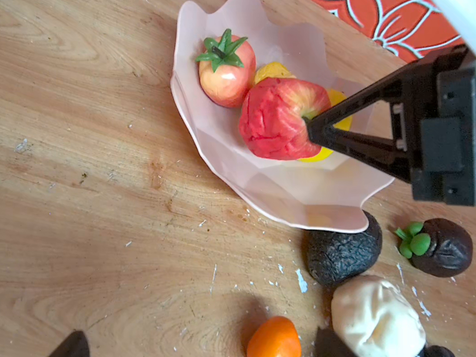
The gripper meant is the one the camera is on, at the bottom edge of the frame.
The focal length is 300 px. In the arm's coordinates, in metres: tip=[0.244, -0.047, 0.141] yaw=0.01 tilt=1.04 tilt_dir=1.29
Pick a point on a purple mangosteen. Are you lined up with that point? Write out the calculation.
Purple mangosteen: at (443, 246)
Spot straight below the gripper: (112, 350)
Gap right in the picture ~ 0.329 m
Gap up in the picture ~ 0.090 m
Picture right, in the arm's axes = (cos(yaw), sin(yaw)) = (cos(0.01), sin(0.01)) = (1.000, 0.010)
Picture up, in the arm's axes = (-sin(yaw), cos(yaw)) = (-0.010, 1.000)
Move = gap right * picture right + gap up * picture up = 0.329 * (1.000, 0.010) + 0.090 * (-0.010, 1.000) = (0.328, 0.093) m
Goal = tip + move = (0.244, -0.047) + (0.328, 0.093) = (0.572, 0.046) m
Distance to move = sqrt(0.328**2 + 0.093**2) = 0.341 m
Lined up (within 0.02 m)? 0.341 >= 0.02, so no
